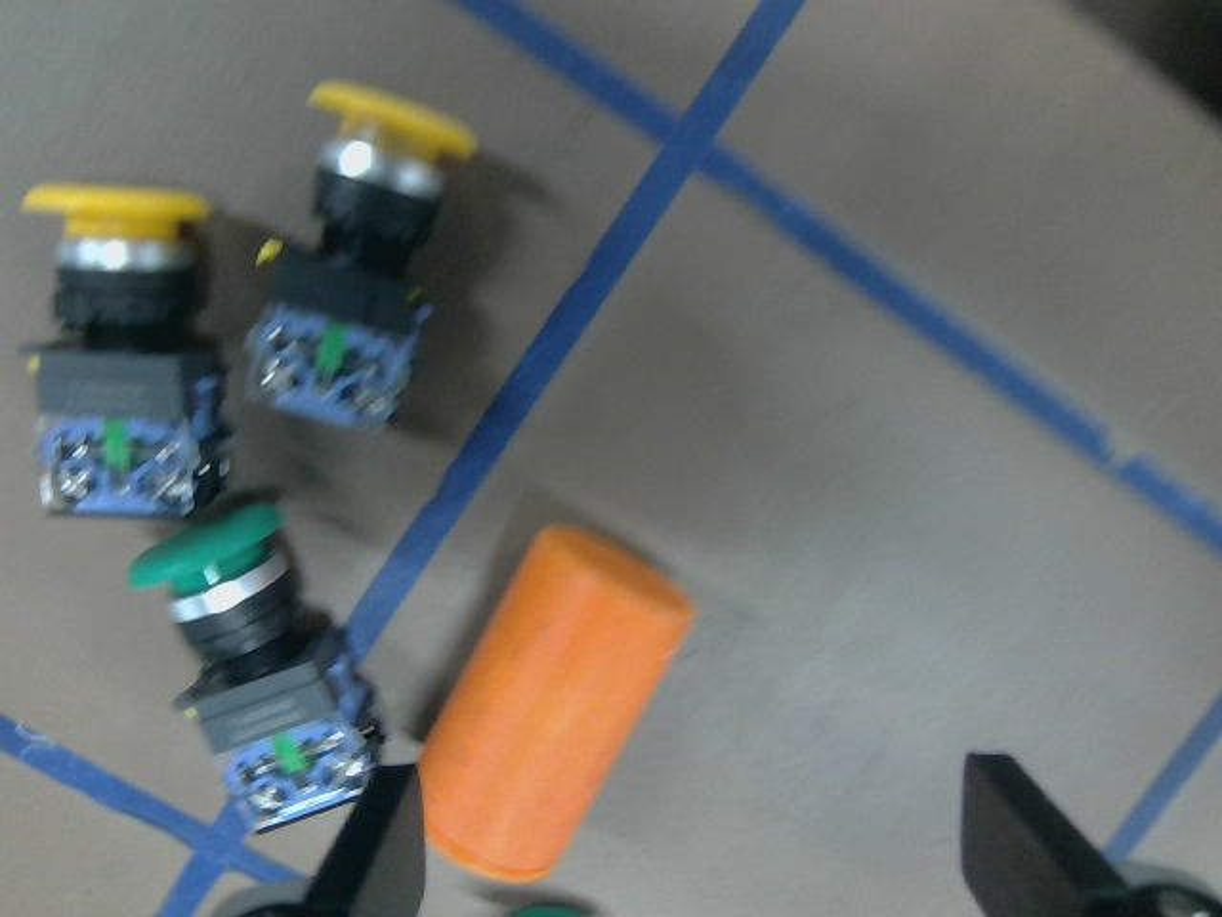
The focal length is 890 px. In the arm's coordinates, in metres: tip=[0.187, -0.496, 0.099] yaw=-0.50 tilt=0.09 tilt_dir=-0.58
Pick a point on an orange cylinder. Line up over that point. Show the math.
Orange cylinder: pixel (587, 629)
Going straight down, the gripper lands at: (646, 667)
Offset right in the image ≈ -0.014 m
Offset up in the image ≈ 0.012 m
Image right, in the arm's axes = (cos(yaw), sin(yaw)) = (cos(-0.50), sin(-0.50)) = (0.878, -0.479)
Image up, in the arm's axes = (-sin(yaw), cos(yaw)) = (0.479, 0.878)
Move = offset right · image right + offset up · image up = -0.014 · (0.878, -0.479) + 0.012 · (0.479, 0.878) = (-0.007, 0.017) m
New position = tip + move = (0.187, -0.496) + (-0.007, 0.017) = (0.180, -0.479) m
Distance to move = √((-0.007)² + 0.017²) = 0.018 m
Already lined up (within 0.02 m)? 0.018 < 0.02, so yes
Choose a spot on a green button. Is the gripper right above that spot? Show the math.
Green button: pixel (205, 554)
Going straight down, the gripper lands at: (646, 667)
Offset right in the image ≈ -0.105 m
Offset up in the image ≈ 0.032 m
Image right, in the arm's axes = (cos(yaw), sin(yaw)) = (cos(-0.50), sin(-0.50)) = (0.878, -0.479)
Image up, in the arm's axes = (-sin(yaw), cos(yaw)) = (0.479, 0.878)
Move = offset right · image right + offset up · image up = -0.105 · (0.878, -0.479) + 0.032 · (0.479, 0.878) = (-0.077, 0.078) m
New position = tip + move = (0.187, -0.496) + (-0.077, 0.078) = (0.110, -0.418) m
Distance to move = √((-0.077)² + 0.078²) = 0.110 m
Lined up (within 0.02 m)? 0.110 ≥ 0.02, so no
